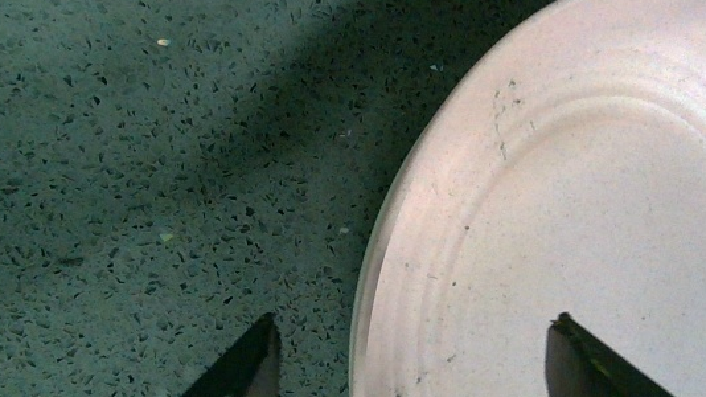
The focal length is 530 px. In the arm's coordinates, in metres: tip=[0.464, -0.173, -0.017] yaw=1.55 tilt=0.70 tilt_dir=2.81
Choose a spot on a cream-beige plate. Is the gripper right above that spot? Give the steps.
Cream-beige plate: at (596, 177)
Where the gripper would land: (364, 323)
Gap right in the picture ≈ 0.092 m
Gap up in the picture ≈ 0.050 m
Picture right, in the arm's axes = (cos(yaw), sin(yaw)) = (cos(1.55), sin(1.55)) = (0.021, 1.000)
Picture up, in the arm's axes = (-sin(yaw), cos(yaw)) = (-1.000, 0.021)
Move = gap right * picture right + gap up * picture up = 0.092 * (0.021, 1.000) + 0.050 * (-1.000, 0.021) = (-0.048, 0.093) m
Goal = tip + move = (0.464, -0.173) + (-0.048, 0.093) = (0.416, -0.080) m
Distance to move = sqrt((-0.048)^2 + 0.093^2) = 0.105 m
Lined up (within 0.02 m)? 0.105 >= 0.02, so no
